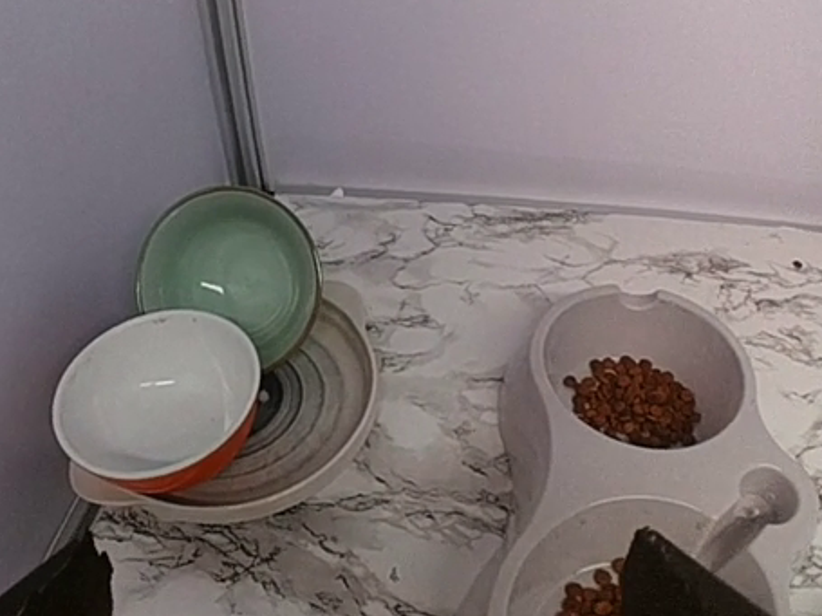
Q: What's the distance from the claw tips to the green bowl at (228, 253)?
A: 12.4 inches
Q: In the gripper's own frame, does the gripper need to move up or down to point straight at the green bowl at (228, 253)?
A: down
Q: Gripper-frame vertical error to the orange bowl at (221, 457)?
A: 4.8 inches down
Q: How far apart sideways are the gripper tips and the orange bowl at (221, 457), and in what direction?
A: 2.7 inches left
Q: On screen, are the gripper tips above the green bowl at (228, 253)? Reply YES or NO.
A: NO
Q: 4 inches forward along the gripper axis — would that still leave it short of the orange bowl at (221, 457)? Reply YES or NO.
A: YES
